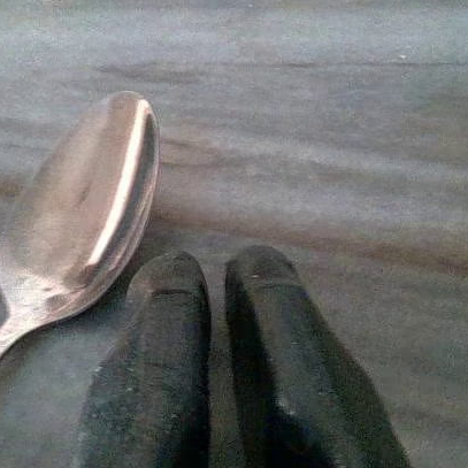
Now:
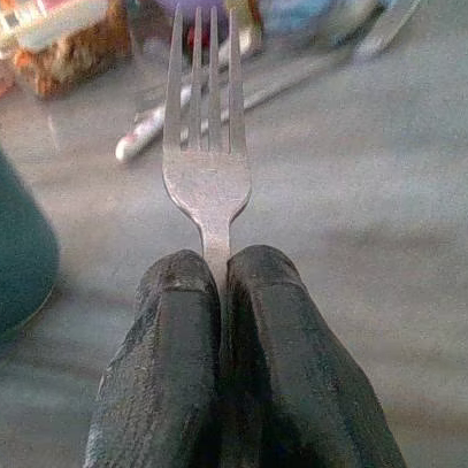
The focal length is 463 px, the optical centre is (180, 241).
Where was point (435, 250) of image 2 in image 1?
[186, 81]
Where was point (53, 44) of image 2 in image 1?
out of view
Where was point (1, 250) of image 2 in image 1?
out of view
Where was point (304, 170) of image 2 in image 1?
[115, 17]
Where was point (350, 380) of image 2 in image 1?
on the gripper
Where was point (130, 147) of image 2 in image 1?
out of view
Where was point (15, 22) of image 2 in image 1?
out of view
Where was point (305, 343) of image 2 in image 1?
on the gripper
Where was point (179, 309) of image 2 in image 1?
on the gripper
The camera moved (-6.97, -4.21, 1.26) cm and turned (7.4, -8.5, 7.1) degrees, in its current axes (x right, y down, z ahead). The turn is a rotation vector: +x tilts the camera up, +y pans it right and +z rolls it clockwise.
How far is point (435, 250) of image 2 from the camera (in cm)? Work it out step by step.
In image 1: (186, 81)
Lens distortion: small
Corrected for the turn = (186, 81) rotated by (-7.4, 8.5, -7.1) degrees = (238, 140)
Parallax in x = 238 − 435 = -197 px
Pixels from centre = 238 − 180 = 58 px
Depth = (focal length × move right − pixels from centre × move ahead) / parallax = (463 × (-6.97) − 58 × 1.26) / (-197) = (-3227.11 − 73.08) / (-197) = -3300.19 / (-197) = 16.8 cm
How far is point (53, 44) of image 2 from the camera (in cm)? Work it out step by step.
In image 1: out of view, so can't triangulate
Estimated depth ≈ 39.1 cm
